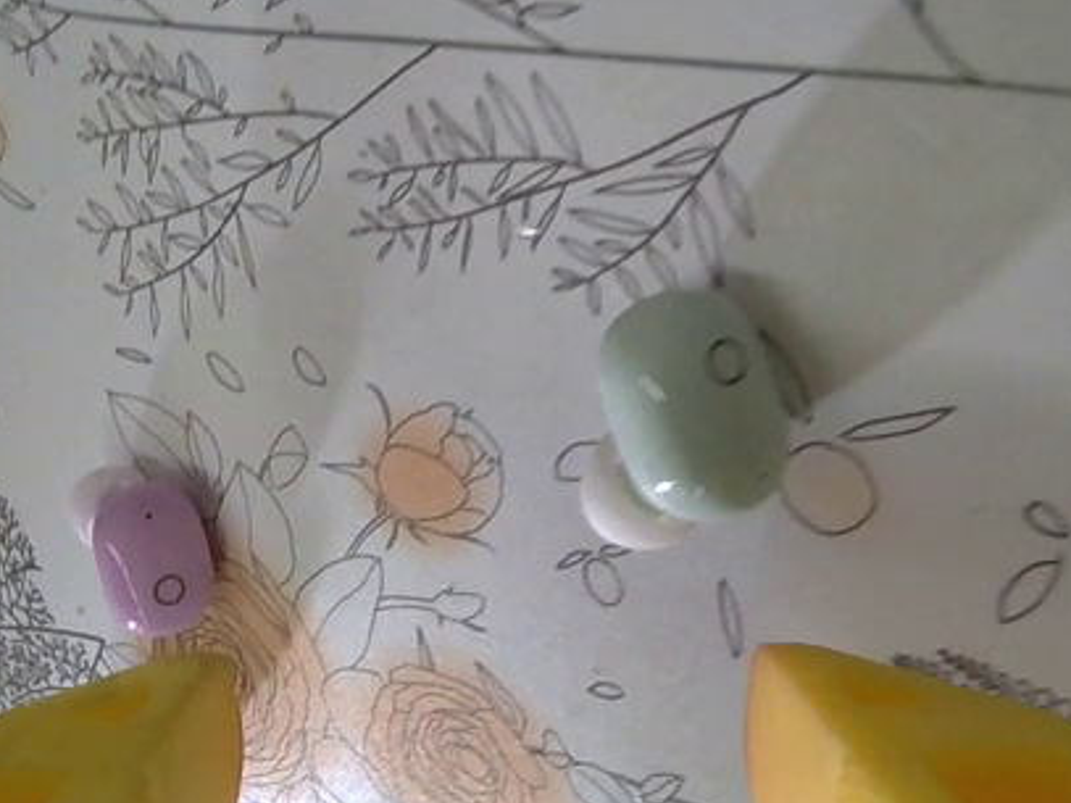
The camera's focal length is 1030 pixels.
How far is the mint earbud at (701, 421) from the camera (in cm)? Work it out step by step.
Real size ≈ 1.6 cm
Opposite edges: (609, 421), (785, 421)
Size in the image = 785 - 609 = 176 px
Depth = focal length · real size / size in the image = 1030 · 1.6 / 176 = 9.4 cm
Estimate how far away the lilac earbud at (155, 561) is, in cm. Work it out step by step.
Real size ≈ 2.5 cm
Opposite edges: (119, 467), (183, 634)
Size in the image = √((183 - 119)² + (634 - 467)²) = 179 px
Depth = focal length · real size / size in the image = 1030 · 2.5 / 179 = 14.4 cm
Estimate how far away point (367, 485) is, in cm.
13.1
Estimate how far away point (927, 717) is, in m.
0.075
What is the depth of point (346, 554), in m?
0.136
